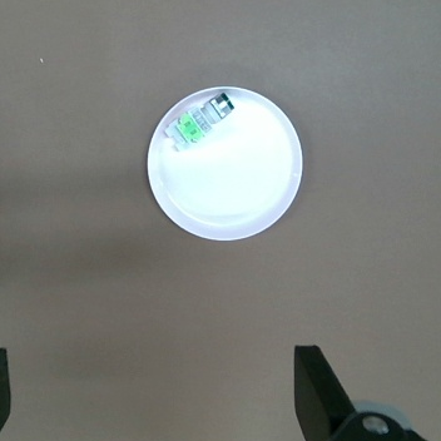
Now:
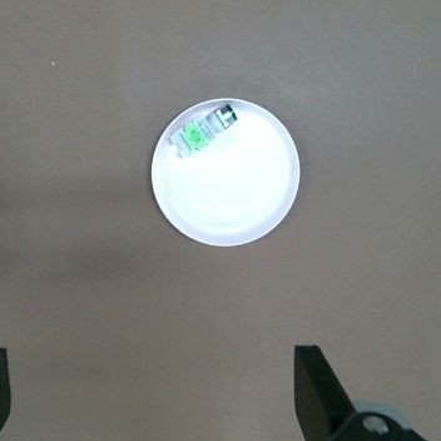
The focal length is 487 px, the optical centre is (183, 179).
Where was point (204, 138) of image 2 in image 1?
[200, 129]
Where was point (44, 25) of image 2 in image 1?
[30, 21]
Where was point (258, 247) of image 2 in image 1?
[262, 240]
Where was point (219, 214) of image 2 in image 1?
[220, 208]
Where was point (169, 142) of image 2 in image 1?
[164, 135]
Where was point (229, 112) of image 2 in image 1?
[225, 101]
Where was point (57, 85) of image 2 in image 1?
[46, 82]
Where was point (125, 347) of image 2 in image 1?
[131, 346]
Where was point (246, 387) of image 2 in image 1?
[256, 383]
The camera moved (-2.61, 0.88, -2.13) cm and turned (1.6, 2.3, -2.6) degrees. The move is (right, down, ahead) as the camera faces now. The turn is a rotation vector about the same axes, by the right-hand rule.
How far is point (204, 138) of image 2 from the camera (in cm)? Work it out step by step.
Match in image 1: (200, 129)
Lens distortion: small
With the camera's turn undone = (200, 129) rotated by (-1.6, -2.3, 2.6) degrees = (182, 143)
Parallax in x = 182 - 204 = -22 px
Pixels from centre = 182 - 183 = -1 px
Depth = (focal length * move right - pixels from centre * move ahead) / parallax = (487 * (-2.61) - (-1) * (-2.13)) / (-22) = (-1271.07 - 2.13) / (-22) = -1273.2 / (-22) = 57.9 cm
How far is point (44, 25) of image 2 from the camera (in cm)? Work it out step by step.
Match in image 1: (30, 21)
Lens distortion: small
With the camera's turn undone = (30, 21) rotated by (-1.6, -2.3, 2.6) degrees = (17, 27)
Parallax in x = 17 - 44 = -27 px
Pixels from centre = 17 - 183 = -166 px
Depth = (focal length * move right - pixels from centre * move ahead) / parallax = (487 * (-2.61) - (-166) * (-2.13)) / (-27) = (-1271.07 - 353.58) / (-27) = -1624.65 / (-27) = 60.2 cm
